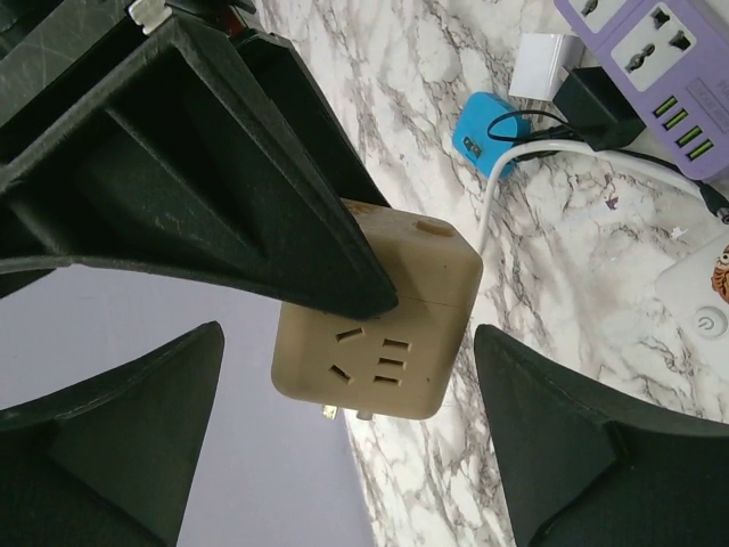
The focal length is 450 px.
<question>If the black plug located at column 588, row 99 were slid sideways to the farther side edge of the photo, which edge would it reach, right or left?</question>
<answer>Left</answer>
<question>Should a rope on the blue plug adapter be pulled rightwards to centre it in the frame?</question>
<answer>No</answer>
